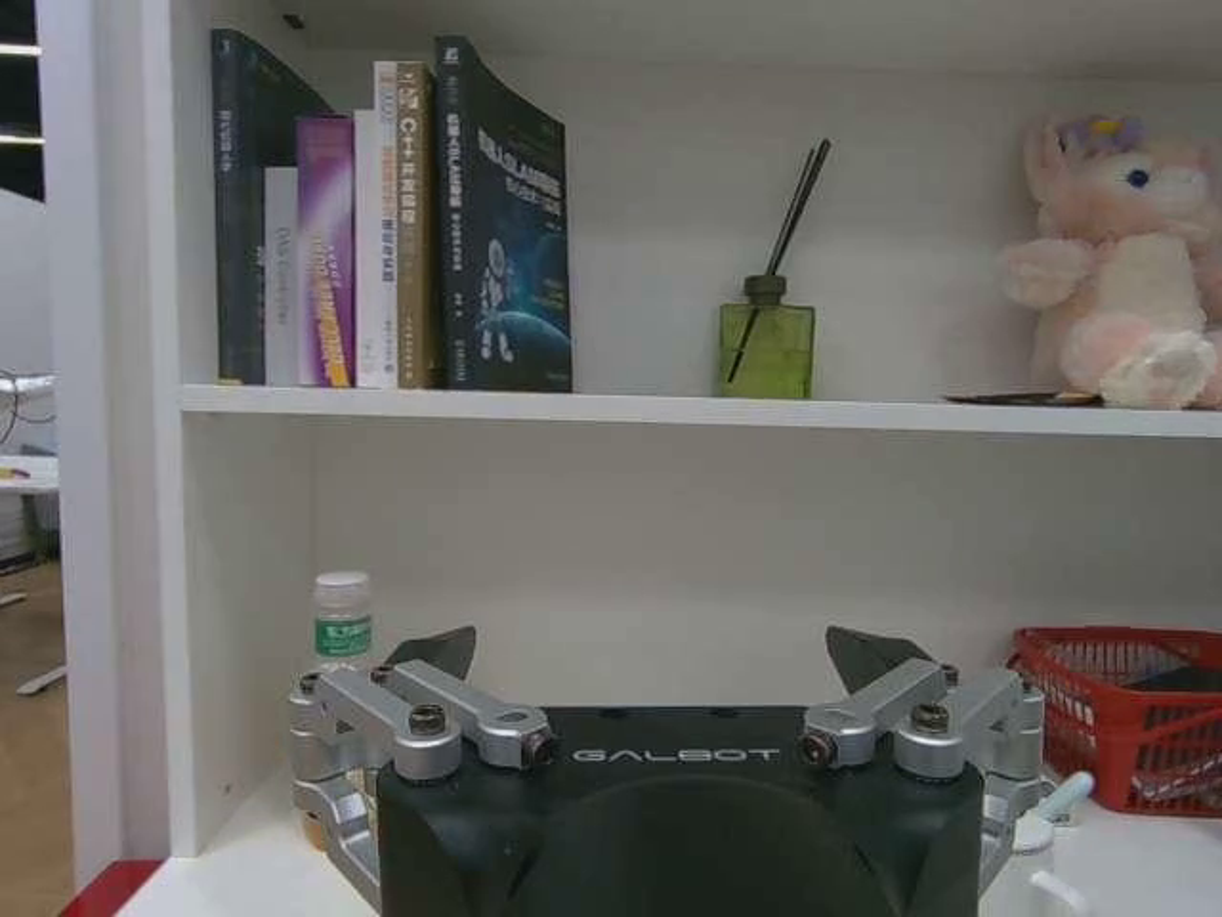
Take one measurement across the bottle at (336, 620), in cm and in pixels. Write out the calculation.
Physical size ≈ 4.0 cm
Edge pixels: (316, 620), (371, 620)
Size in the image = 371 − 316 = 55 px
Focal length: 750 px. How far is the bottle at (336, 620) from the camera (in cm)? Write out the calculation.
Depth = focal length × physical size ÷ size in the image = 750 × 4.0 ÷ 55 = 54.5 cm
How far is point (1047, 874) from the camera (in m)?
0.42
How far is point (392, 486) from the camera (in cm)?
76.1
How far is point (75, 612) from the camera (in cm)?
77.0
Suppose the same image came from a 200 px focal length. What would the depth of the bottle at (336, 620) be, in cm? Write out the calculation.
Depth = focal length × physical size ÷ size in the image = 200 × 4.0 ÷ 55 = 14.5 cm
